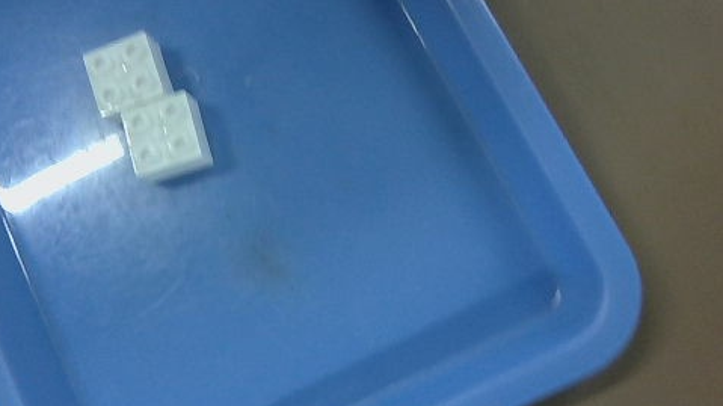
### Versus the block at column 163, row 129, is the tray at column 396, row 264 further right or further left in the image?
Options: left | right
right

### Is the block at column 163, row 129 narrow enough for a 51 millimetres grip?
Options: Yes | No
Yes

### Compared to the block at column 163, row 129, which way vertically is the tray at column 396, row 264 in the image, down or up?
Options: up | down
down

